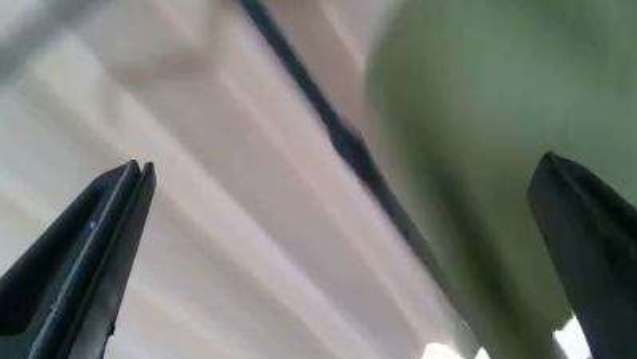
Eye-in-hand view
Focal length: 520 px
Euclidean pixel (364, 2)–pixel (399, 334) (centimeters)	75.0
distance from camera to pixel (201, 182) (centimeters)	81.7
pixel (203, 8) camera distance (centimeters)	65.9
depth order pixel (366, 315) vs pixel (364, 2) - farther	pixel (366, 315)
